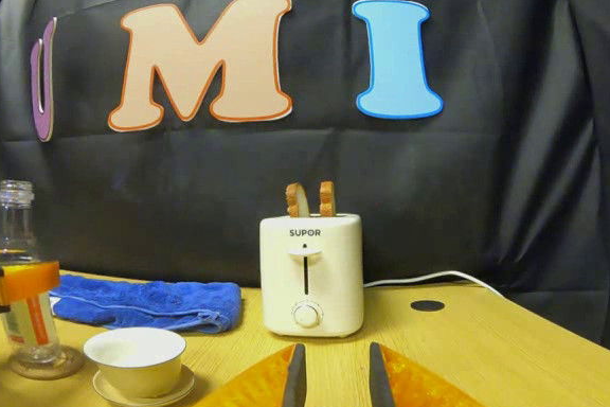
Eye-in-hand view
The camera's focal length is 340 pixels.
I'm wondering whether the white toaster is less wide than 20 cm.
yes
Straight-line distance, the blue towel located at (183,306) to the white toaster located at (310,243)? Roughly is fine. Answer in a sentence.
My estimate is 22 cm.
